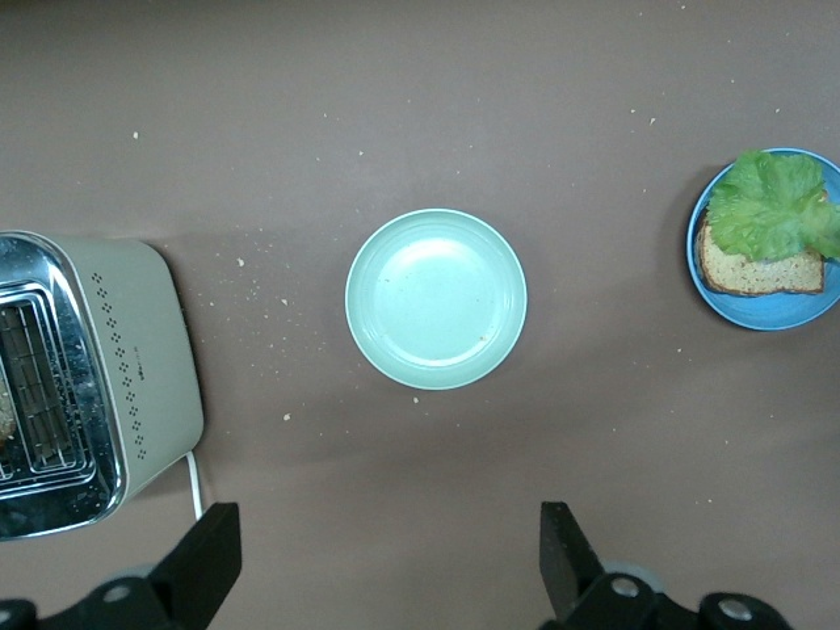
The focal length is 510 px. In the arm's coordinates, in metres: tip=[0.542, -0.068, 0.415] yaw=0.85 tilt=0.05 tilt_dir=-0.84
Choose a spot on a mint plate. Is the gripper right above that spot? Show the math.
Mint plate: pixel (437, 298)
Spot straight below the gripper: (417, 324)
Error right in the picture ≈ 0.024 m
Error up in the picture ≈ 0.029 m
Picture right, in the arm's axes = (cos(yaw), sin(yaw)) = (cos(0.85), sin(0.85)) = (0.660, 0.751)
Picture up, in the arm's axes = (-sin(yaw), cos(yaw)) = (-0.751, 0.660)
Move = error right × picture right + error up × picture up = 0.024 × (0.660, 0.751) + 0.029 × (-0.751, 0.660) = (-0.006, 0.037) m
New position = tip + move = (0.542, -0.068) + (-0.006, 0.037) = (0.536, -0.031) m
Length of the move = √((-0.006)² + 0.037²) = 0.037 m
Lined up (within 0.02 m)? 0.037 ≥ 0.02, so no
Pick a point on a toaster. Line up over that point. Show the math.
Toaster: pixel (131, 355)
Spot straight below the gripper: (417, 324)
Error right in the picture ≈ -0.253 m
Error up in the picture ≈ -0.003 m
Picture right, in the arm's axes = (cos(yaw), sin(yaw)) = (cos(0.85), sin(0.85)) = (0.660, 0.751)
Picture up, in the arm's axes = (-sin(yaw), cos(yaw)) = (-0.751, 0.660)
Move = error right × picture right + error up × picture up = -0.253 × (0.660, 0.751) + (-0.003) × (-0.751, 0.660) = (-0.165, -0.192) m
New position = tip + move = (0.542, -0.068) + (-0.165, -0.192) = (0.377, -0.260) m
Length of the move = √((-0.165)² + (-0.192)²) = 0.253 m
Lined up before the move (within 0.02 m)? 0.253 ≥ 0.02, so no
